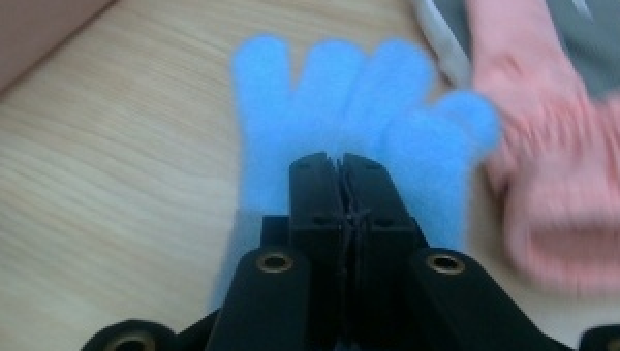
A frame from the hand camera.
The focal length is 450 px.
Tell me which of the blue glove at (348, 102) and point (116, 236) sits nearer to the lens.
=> Checking the blue glove at (348, 102) against point (116, 236), the one with less depth is the blue glove at (348, 102).
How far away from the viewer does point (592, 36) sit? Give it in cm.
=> The distance between the lens and point (592, 36) is 22 cm.
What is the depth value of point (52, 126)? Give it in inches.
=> Looking through the camera, point (52, 126) is about 9 in away.
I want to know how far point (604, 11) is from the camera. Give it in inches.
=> In camera coordinates, point (604, 11) has a depth of 10 in.
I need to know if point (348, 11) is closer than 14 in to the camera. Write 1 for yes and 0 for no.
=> 1
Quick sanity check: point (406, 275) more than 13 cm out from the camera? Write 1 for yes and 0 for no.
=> 0
